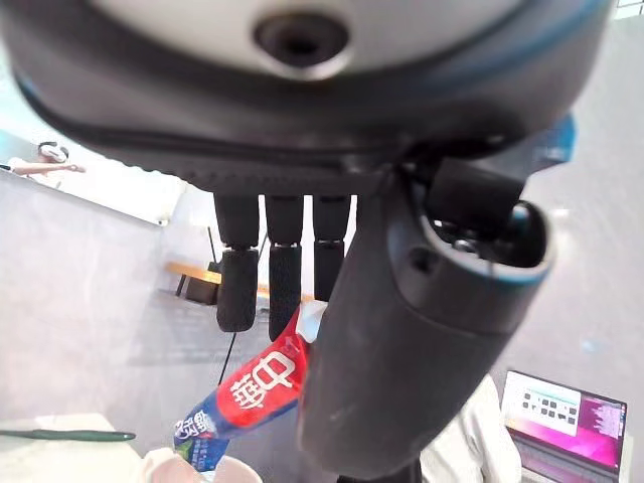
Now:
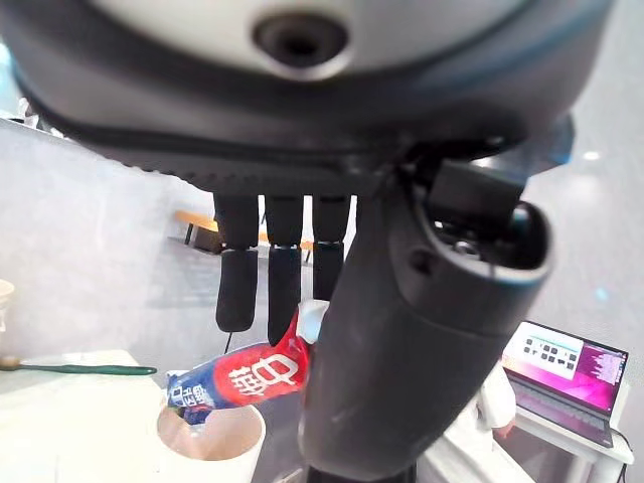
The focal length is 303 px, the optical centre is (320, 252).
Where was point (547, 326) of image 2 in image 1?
[544, 378]
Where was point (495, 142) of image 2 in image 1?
on the gripper
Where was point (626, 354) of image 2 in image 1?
[625, 405]
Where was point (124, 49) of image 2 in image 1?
on the gripper
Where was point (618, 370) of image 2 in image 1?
[619, 423]
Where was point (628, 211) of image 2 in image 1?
[604, 262]
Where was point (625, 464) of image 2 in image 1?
out of view
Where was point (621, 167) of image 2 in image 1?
[591, 221]
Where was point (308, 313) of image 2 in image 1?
on the gripper
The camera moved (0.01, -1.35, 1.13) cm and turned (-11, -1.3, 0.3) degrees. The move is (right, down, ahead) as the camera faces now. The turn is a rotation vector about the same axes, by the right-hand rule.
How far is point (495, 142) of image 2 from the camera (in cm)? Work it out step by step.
Match in image 1: it moves with the camera, so can't triangulate
Estimated depth ~ 5.4 cm
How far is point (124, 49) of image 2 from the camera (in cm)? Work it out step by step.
Match in image 1: it moves with the camera, so can't triangulate
Estimated depth ~ 3.9 cm
